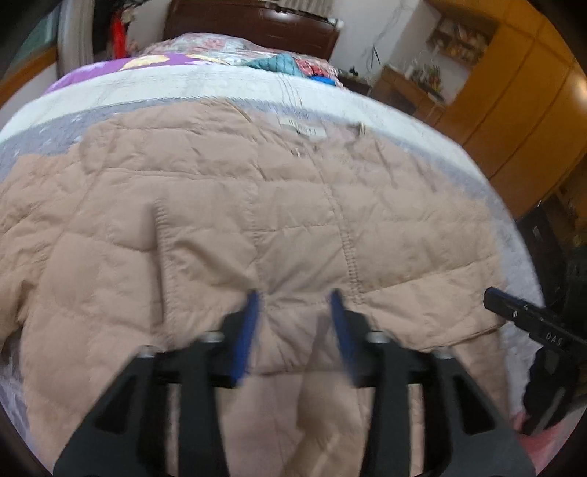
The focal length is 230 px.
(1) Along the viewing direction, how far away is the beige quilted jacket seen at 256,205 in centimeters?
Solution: 18.3
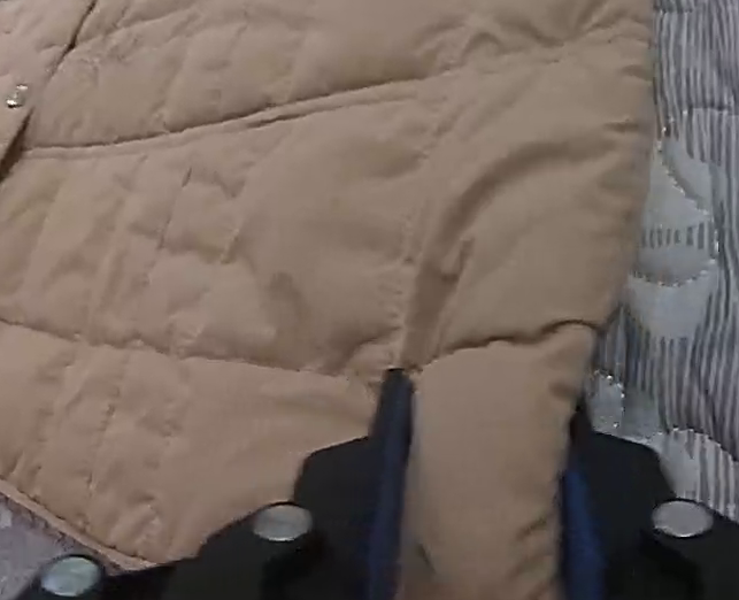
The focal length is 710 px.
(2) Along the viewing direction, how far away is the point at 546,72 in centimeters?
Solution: 12.9
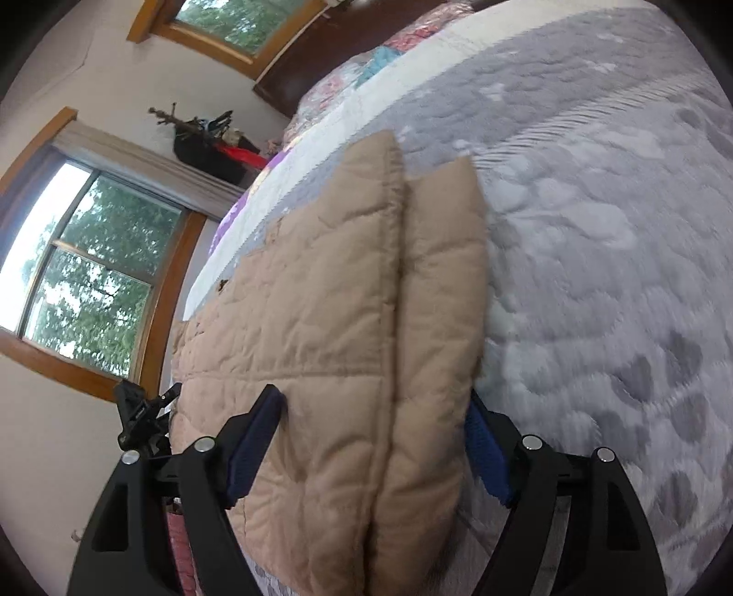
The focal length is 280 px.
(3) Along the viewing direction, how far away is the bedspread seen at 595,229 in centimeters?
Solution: 7.9
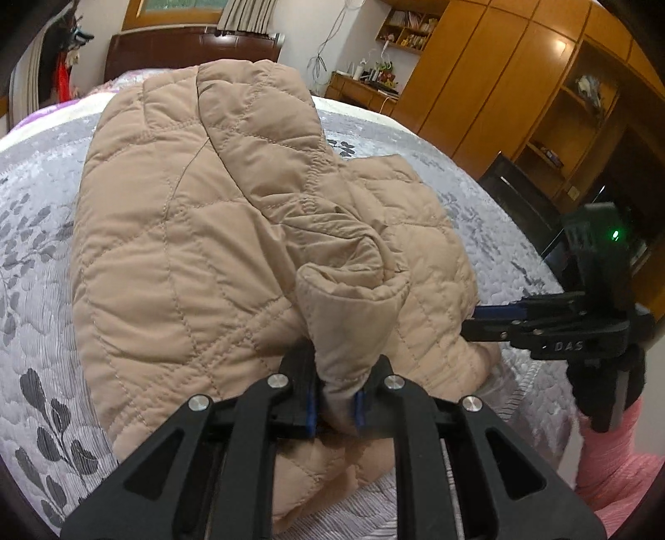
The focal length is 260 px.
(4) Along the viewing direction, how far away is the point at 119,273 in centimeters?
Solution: 8.5
